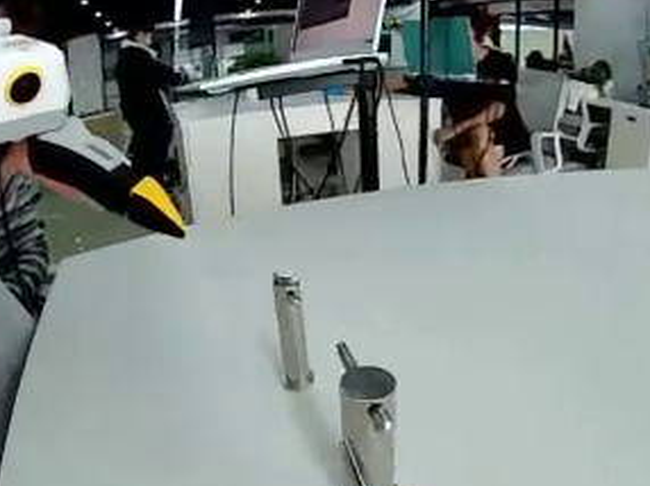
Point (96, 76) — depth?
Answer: Around 467.9 cm.
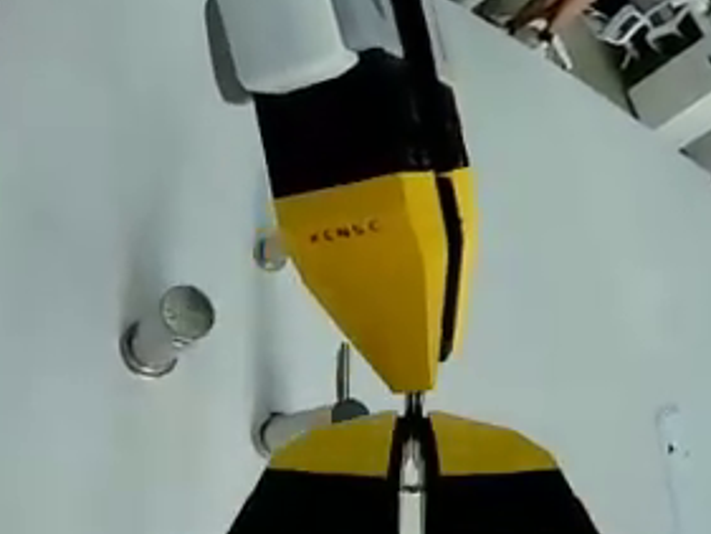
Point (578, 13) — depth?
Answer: Around 192.3 cm.
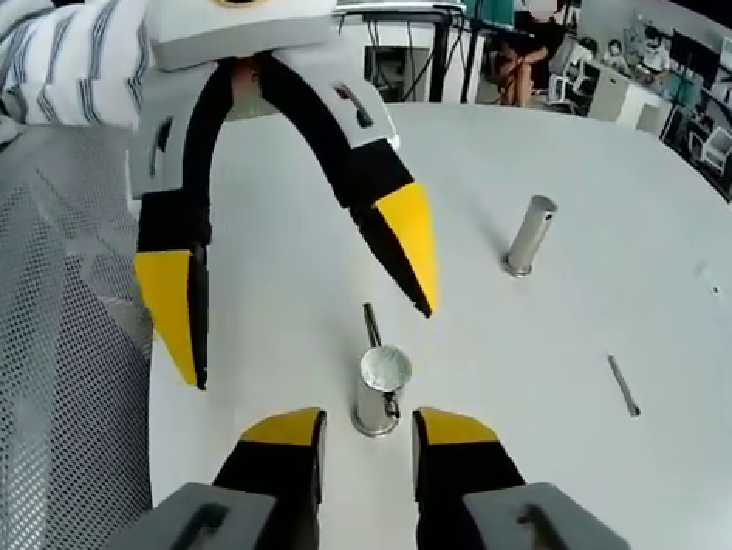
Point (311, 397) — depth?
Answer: Around 17.3 cm.
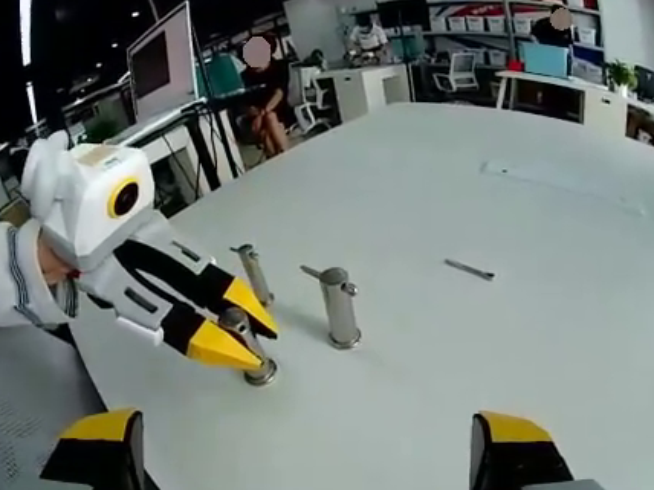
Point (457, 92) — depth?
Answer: Around 405.4 cm.
